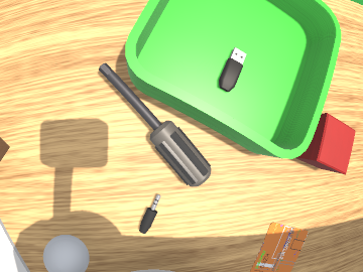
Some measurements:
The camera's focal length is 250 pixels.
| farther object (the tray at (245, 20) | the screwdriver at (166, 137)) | tray |
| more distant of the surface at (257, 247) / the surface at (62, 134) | surface at (257, 247) |
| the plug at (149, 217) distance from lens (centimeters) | 19.3 |
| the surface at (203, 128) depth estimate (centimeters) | 21.0 |
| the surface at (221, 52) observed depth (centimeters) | 21.0 |
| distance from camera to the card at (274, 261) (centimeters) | 22.4 |
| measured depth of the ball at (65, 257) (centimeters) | 15.5 |
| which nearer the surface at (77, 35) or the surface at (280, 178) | surface at (77, 35) |
